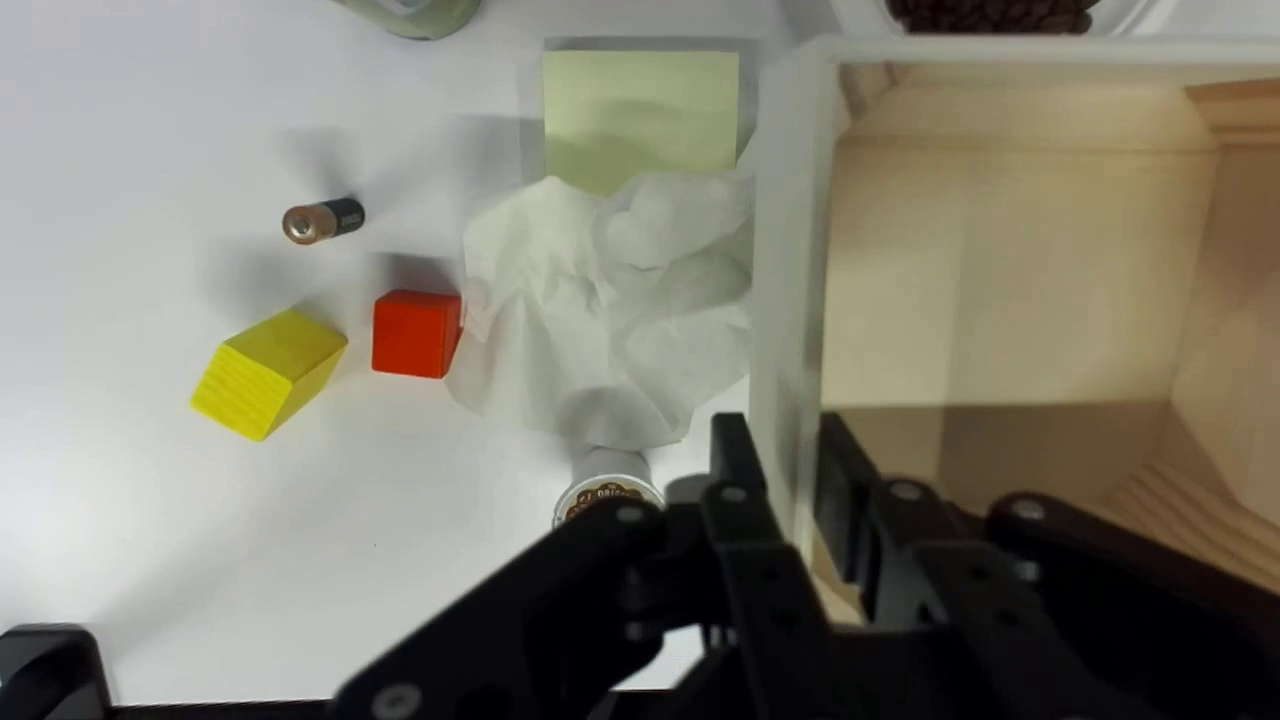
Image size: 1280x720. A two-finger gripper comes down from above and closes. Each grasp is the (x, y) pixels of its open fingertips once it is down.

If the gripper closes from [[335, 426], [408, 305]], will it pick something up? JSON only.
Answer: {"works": false, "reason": "slips"}

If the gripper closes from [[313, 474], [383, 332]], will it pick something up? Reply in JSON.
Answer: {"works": false, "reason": "slips"}

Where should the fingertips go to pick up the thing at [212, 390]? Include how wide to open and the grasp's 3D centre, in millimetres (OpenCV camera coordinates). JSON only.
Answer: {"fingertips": [[217, 331], [337, 403]], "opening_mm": 51, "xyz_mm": [-142, 1, 284]}

